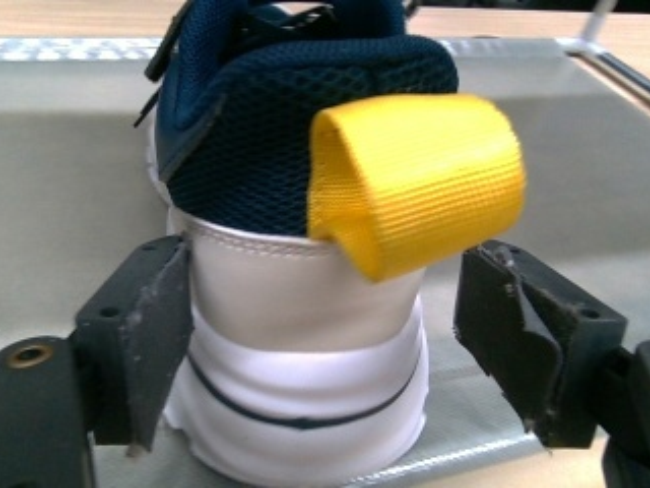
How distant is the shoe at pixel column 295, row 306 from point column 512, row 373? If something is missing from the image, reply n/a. 1.6 inches.
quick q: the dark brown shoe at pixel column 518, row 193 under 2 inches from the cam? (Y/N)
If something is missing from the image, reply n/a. n/a
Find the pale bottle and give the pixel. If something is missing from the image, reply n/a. n/a
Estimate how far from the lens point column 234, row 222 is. 3.2 inches.
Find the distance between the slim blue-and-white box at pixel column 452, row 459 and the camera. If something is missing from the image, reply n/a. n/a
